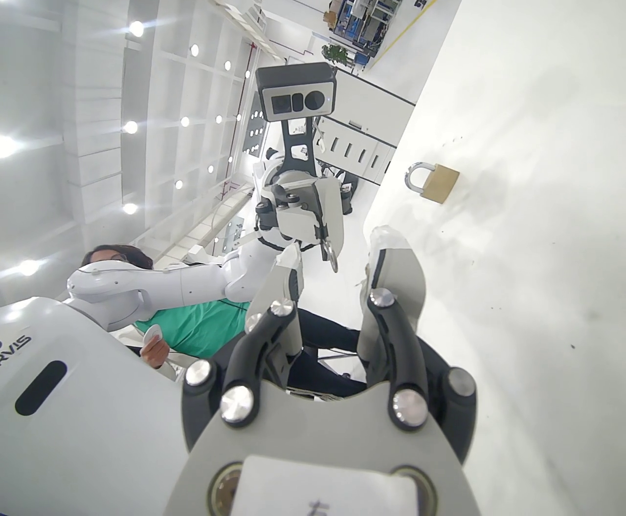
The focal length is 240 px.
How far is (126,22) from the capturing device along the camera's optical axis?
2525mm

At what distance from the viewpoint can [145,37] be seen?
2.916 meters

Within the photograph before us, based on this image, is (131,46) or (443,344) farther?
(131,46)

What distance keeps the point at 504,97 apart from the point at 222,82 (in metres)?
6.266

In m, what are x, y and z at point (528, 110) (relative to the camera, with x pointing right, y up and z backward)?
(0.202, 0.128, -0.204)

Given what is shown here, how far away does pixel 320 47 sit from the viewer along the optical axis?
534.2cm

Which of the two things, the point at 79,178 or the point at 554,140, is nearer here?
the point at 554,140

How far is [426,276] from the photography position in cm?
28.7

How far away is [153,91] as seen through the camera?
11.227ft

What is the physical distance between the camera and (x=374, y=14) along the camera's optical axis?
4420 mm

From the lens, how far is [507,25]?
0.850 feet

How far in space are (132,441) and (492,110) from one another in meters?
0.609

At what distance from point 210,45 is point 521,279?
19.433 feet

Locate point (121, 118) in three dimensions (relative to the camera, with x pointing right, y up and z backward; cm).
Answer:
(-272.0, 182.2, -310.2)

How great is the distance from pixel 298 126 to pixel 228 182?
6692 millimetres

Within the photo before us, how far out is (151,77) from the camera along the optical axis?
3.289 metres

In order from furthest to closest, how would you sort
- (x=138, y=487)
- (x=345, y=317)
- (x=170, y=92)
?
(x=170, y=92) → (x=345, y=317) → (x=138, y=487)
